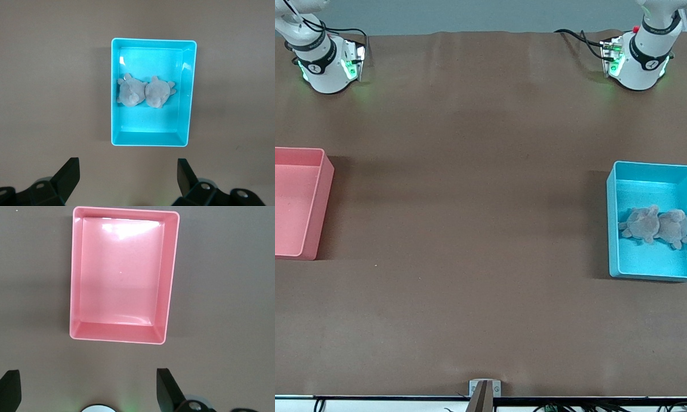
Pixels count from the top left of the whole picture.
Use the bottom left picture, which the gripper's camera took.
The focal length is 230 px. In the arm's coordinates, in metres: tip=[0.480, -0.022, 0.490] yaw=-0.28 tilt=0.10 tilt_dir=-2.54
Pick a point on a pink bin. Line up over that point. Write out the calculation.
Pink bin: pixel (170, 273)
Going straight down, the gripper lands at: (109, 276)
Offset right in the picture ≈ 0.151 m
Offset up in the picture ≈ 0.019 m
Picture right, in the arm's axes = (cos(yaw), sin(yaw)) = (cos(-0.28), sin(-0.28)) = (0.961, -0.276)
Picture up, in the arm's axes = (-sin(yaw), cos(yaw)) = (0.276, 0.961)
Move = offset right · picture right + offset up · picture up = 0.151 · (0.961, -0.276) + 0.019 · (0.276, 0.961) = (0.150, -0.023) m
Goal = tip + move = (0.480, -0.022) + (0.150, -0.023) = (0.630, -0.045) m
Distance to move = √(0.150² + (-0.023)²) = 0.152 m
Lined up before the move (within 0.02 m)? 0.152 ≥ 0.02, so no
